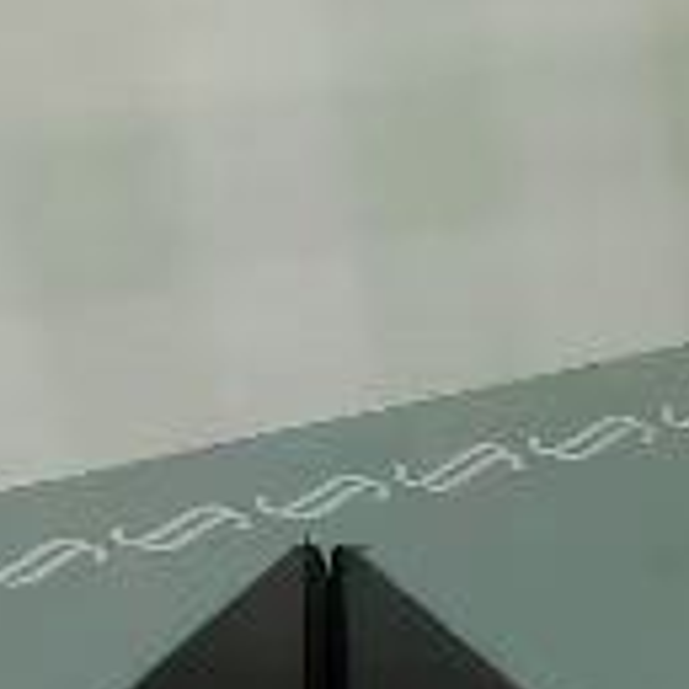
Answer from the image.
the spot at pixel [232, 574] depth: 31.8 cm.
depth of the spot at pixel [413, 157]: 31.4 cm.
direct distance the spot at pixel [467, 333]–the spot at pixel [413, 157]: 4.6 cm.
lens-to-spot at pixel [184, 403] distance: 31.2 cm.
